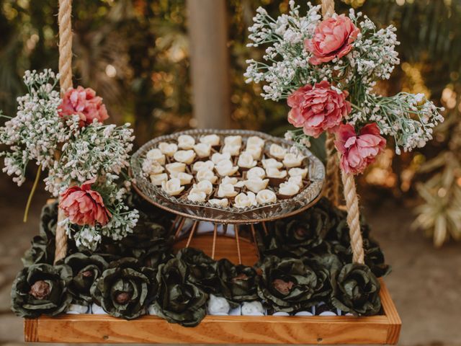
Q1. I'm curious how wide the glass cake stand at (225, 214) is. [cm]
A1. 28.1 cm or so.

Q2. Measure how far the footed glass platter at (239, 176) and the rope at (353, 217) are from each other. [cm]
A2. The distance is about 21.9 cm.

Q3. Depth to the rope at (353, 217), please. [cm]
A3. It's 120.3 cm away.

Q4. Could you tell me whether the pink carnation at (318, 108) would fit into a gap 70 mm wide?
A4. No

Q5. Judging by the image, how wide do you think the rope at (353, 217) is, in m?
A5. I'd say 0.019 m.

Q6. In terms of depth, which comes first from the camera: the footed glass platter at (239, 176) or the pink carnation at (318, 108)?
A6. That's the pink carnation.

